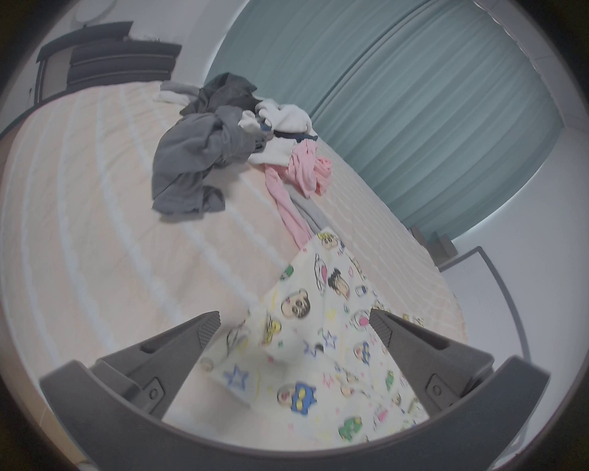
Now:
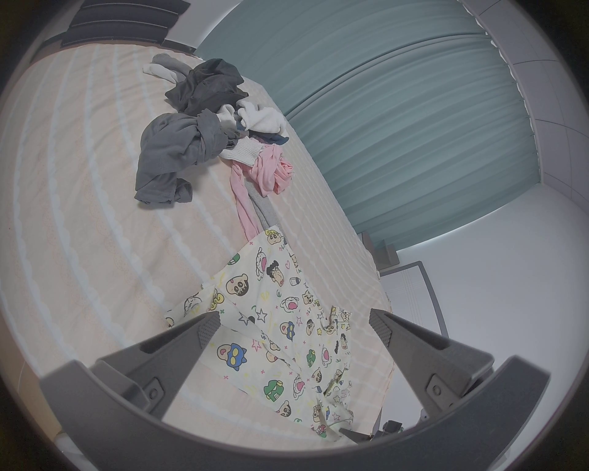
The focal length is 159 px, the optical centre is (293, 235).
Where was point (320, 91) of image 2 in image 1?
[332, 91]
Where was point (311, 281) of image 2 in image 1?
[378, 288]
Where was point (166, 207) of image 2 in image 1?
[194, 219]
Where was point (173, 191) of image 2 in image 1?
[200, 198]
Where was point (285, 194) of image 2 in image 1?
[327, 195]
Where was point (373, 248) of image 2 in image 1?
[426, 243]
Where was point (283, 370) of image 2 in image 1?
[362, 403]
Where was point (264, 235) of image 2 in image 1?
[318, 239]
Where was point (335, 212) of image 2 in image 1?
[381, 209]
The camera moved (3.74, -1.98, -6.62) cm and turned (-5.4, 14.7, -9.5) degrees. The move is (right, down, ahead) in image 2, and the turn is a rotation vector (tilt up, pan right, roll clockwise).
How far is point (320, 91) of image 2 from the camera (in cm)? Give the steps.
Match in image 1: (332, 91)
Lens distortion: too large to triangulate
Depth by eye: about 102.5 cm
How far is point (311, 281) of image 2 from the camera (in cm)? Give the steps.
Match in image 1: (378, 288)
Lens distortion: too large to triangulate
Depth by eye: about 49.4 cm
